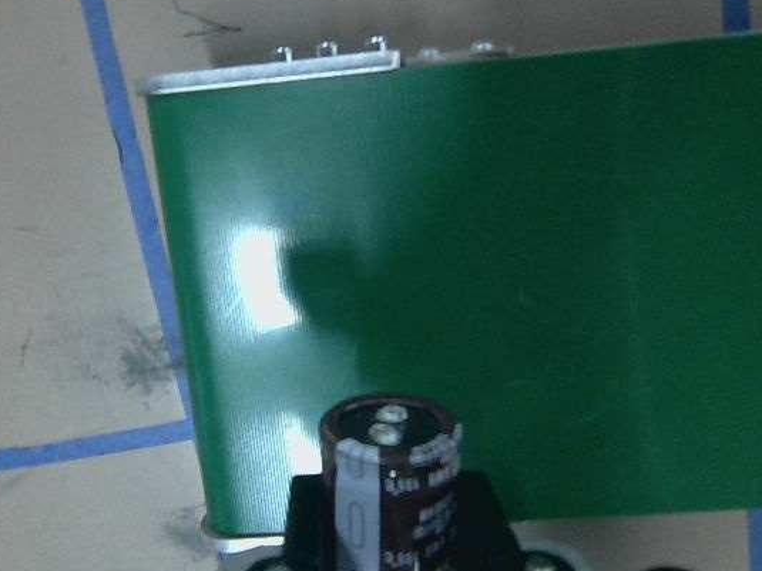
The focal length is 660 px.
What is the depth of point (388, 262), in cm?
20.5
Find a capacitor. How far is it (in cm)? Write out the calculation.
Pixel: (390, 446)
Edge pixels: (326, 505), (455, 505)
Size in pixels = 455 - 326 = 129 px
Physical size ~ 2.6 cm
Depth = focal length * physical size / size in pixels = 660 * 2.6 / 129 = 13.3 cm
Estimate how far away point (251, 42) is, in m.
0.26
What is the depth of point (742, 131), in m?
0.19
